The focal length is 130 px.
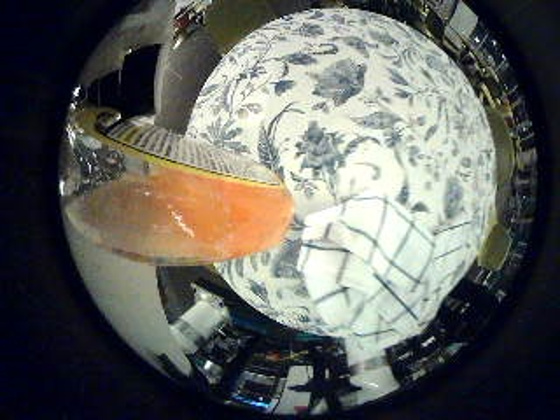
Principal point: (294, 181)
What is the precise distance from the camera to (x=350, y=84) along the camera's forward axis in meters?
0.185

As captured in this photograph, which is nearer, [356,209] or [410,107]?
[356,209]

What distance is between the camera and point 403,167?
0.168 metres

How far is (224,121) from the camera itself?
204mm

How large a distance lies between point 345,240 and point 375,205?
6.0 centimetres

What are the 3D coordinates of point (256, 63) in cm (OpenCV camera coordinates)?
(-8.3, -22.3, 20.3)

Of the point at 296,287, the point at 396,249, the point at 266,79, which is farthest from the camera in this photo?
the point at 266,79

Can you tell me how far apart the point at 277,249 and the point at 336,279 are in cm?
10.7

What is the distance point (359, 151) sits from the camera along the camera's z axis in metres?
0.178

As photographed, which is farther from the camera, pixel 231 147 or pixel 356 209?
pixel 231 147

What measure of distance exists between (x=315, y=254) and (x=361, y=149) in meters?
0.153

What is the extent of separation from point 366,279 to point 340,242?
0.198 ft

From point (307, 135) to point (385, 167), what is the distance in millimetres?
126

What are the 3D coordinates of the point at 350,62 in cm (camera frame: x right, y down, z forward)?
(10.1, -21.9, 19.0)

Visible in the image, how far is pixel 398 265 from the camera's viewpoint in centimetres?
12.0

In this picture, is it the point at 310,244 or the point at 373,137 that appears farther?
the point at 373,137

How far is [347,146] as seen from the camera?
180mm

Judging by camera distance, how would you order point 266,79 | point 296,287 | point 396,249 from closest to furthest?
1. point 396,249
2. point 296,287
3. point 266,79

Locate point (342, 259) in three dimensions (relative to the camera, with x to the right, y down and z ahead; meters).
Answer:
(0.042, 0.081, 0.109)

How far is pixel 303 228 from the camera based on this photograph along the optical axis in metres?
0.181

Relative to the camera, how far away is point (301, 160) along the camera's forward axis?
0.187m

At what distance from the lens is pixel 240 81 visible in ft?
0.672

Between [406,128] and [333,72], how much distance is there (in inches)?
6.27
